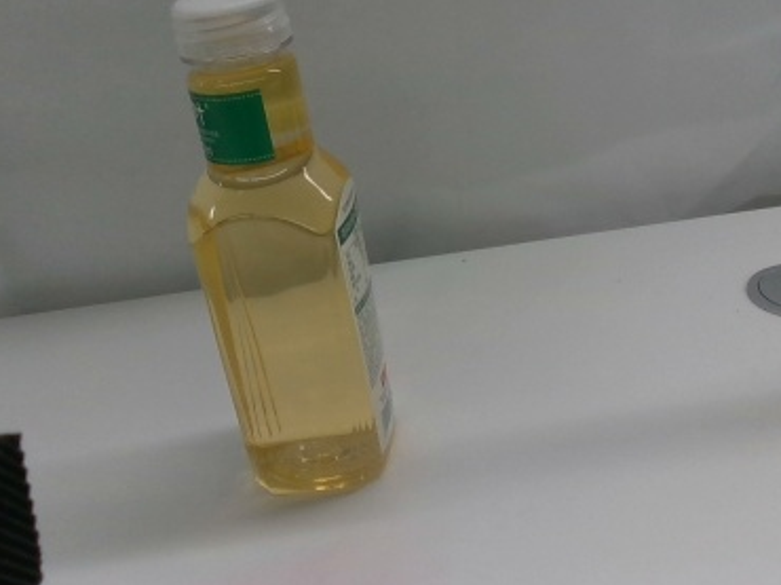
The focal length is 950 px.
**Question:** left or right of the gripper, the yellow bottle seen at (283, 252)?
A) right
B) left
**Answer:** B

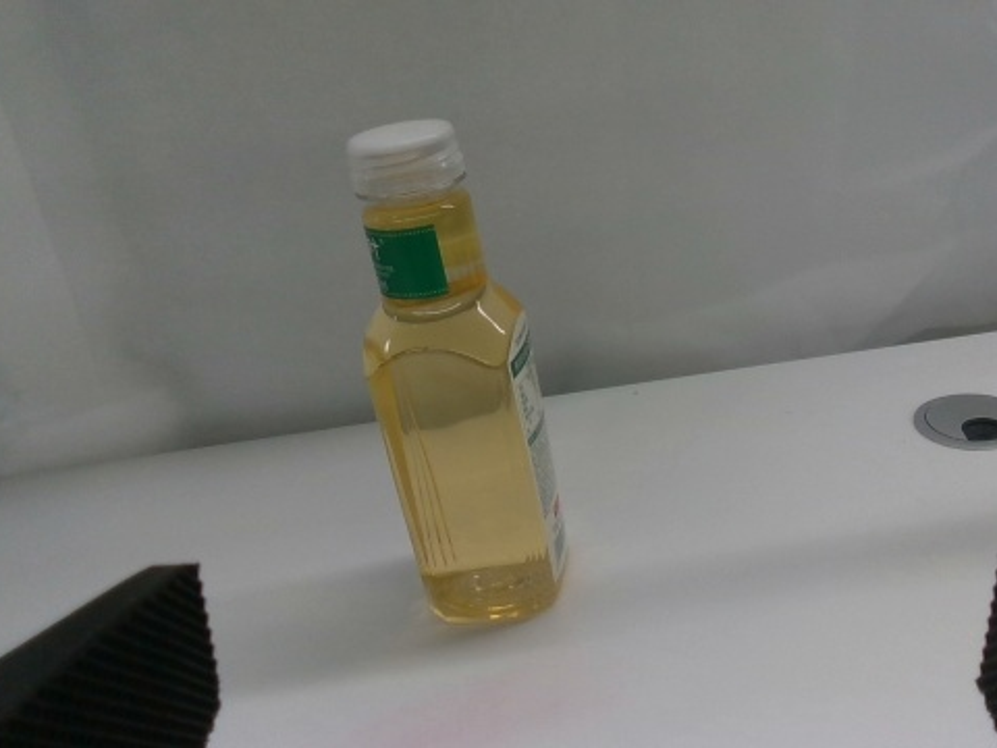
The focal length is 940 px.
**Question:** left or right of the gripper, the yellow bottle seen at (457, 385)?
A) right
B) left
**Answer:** B

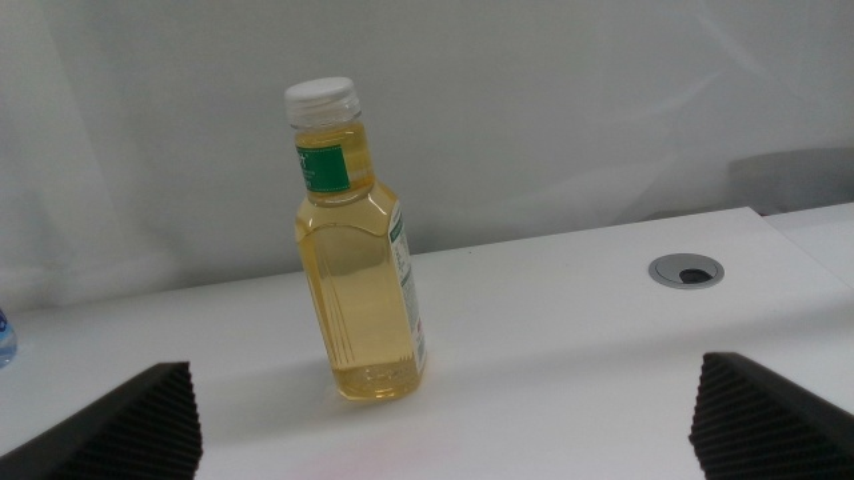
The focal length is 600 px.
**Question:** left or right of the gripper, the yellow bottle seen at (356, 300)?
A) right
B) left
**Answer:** B

